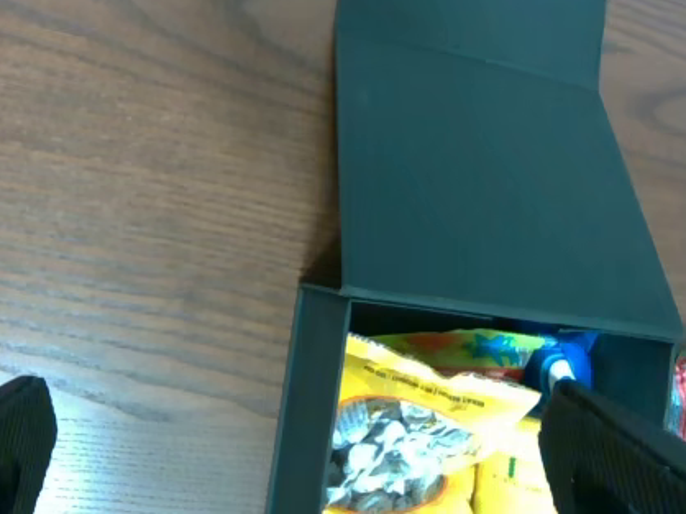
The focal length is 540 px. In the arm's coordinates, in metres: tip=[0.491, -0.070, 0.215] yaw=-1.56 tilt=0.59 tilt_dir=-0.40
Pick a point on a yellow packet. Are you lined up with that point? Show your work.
Yellow packet: at (422, 421)
Going straight down, the gripper lands at: (192, 305)
Error right in the picture ≈ 0.112 m
Error up in the picture ≈ -0.054 m
Picture right, in the arm's axes = (cos(yaw), sin(yaw)) = (cos(-1.56), sin(-1.56)) = (0.011, -1.000)
Picture up, in the arm's axes = (-sin(yaw), cos(yaw)) = (1.000, 0.011)
Move = error right · picture right + error up · picture up = 0.112 · (0.011, -1.000) + (-0.054) · (1.000, 0.011) = (-0.053, -0.113) m
Goal = tip + move = (0.491, -0.070) + (-0.053, -0.113) = (0.438, -0.183) m
Length of the move = √((-0.053)² + (-0.113)²) = 0.125 m
Lined up (within 0.02 m)? 0.125 ≥ 0.02, so no
